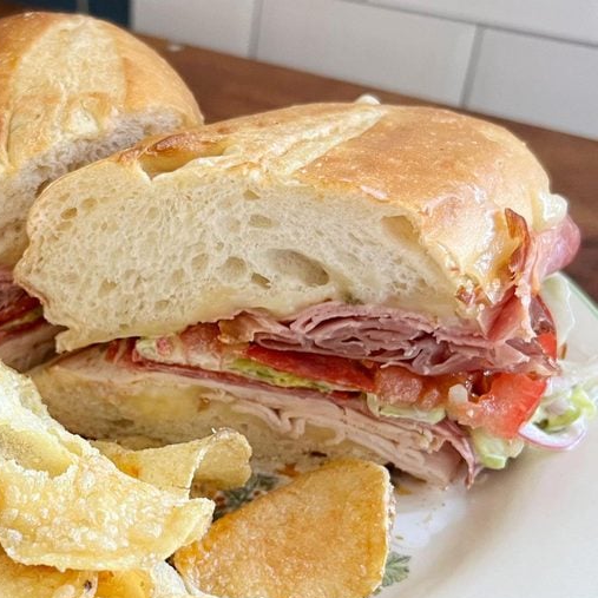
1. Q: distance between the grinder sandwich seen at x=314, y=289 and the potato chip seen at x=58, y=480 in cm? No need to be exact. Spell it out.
seven centimetres
